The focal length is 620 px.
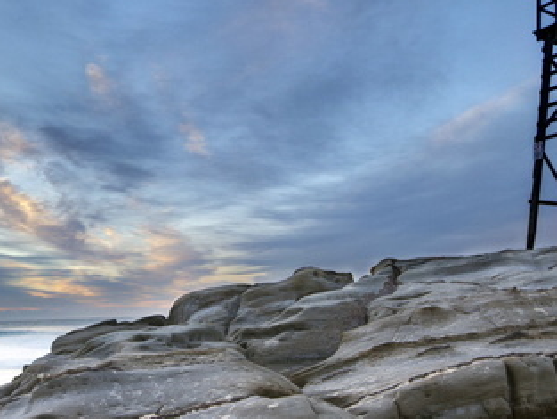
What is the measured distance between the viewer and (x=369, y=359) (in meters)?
7.28

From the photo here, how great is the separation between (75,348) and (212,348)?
3.29m

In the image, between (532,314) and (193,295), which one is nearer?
(532,314)

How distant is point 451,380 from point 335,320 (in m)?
2.92

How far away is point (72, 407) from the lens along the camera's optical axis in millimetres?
5129

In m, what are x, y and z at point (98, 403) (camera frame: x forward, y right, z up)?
(5.22, -1.59, -1.72)

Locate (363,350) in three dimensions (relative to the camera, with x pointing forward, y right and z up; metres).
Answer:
(7.45, 0.97, -1.67)

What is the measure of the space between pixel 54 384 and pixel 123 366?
831 mm

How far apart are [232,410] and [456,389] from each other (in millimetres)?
2325

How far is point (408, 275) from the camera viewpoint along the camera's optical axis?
34.8ft

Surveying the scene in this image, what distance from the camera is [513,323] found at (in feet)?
24.2

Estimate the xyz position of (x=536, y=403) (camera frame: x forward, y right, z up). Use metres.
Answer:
(6.34, 2.43, -1.89)

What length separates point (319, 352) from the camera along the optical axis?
8.48 metres

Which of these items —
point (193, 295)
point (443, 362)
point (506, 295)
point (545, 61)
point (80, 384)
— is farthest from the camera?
point (545, 61)

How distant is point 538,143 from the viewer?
52.1 feet

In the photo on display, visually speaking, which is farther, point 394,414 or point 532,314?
point 532,314

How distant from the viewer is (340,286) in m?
11.6

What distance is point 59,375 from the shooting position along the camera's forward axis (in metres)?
5.65

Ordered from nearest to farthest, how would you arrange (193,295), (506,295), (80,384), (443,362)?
(80,384) < (443,362) < (506,295) < (193,295)

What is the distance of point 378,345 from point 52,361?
4174 mm

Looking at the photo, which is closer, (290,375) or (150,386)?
(150,386)

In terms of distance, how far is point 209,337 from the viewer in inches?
372

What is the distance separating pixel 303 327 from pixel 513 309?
105 inches
